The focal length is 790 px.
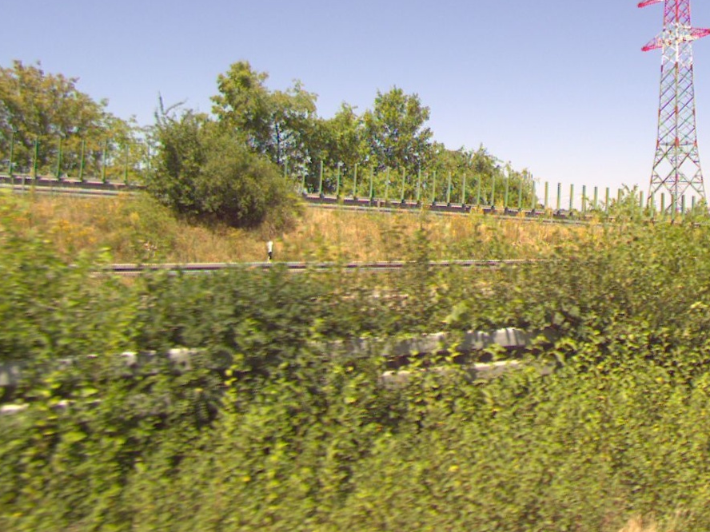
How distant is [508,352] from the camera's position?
4.60 m

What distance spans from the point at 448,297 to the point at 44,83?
33566mm

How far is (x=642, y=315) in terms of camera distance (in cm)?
483

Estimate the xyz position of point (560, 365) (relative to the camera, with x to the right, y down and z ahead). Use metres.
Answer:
(1.22, 0.58, 4.63)

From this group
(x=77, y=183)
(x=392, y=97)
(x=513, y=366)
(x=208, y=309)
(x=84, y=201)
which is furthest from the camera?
(x=392, y=97)

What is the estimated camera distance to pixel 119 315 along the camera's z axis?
3.89m

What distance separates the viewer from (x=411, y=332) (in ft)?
14.3

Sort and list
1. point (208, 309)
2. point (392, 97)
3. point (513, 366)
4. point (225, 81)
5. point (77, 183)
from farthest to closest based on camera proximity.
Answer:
point (392, 97), point (225, 81), point (77, 183), point (208, 309), point (513, 366)

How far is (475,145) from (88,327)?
4071 cm

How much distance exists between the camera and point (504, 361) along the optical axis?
4506 millimetres

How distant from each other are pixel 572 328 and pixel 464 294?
2.69 ft

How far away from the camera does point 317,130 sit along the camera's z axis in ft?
126

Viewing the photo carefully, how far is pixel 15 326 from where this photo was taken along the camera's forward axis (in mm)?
3858

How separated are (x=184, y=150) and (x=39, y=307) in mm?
23838

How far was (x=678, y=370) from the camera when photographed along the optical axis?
4629 mm

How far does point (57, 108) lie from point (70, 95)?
1012 millimetres

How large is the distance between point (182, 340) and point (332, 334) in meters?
0.73

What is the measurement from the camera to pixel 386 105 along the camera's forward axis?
132 feet

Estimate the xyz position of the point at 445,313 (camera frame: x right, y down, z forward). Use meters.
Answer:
(0.53, 0.27, 4.60)

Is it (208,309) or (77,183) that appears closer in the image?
(208,309)

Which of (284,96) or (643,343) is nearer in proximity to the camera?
(643,343)

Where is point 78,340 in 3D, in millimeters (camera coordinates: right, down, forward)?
(-1200, 308, 3803)

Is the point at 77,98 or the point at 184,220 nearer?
the point at 184,220
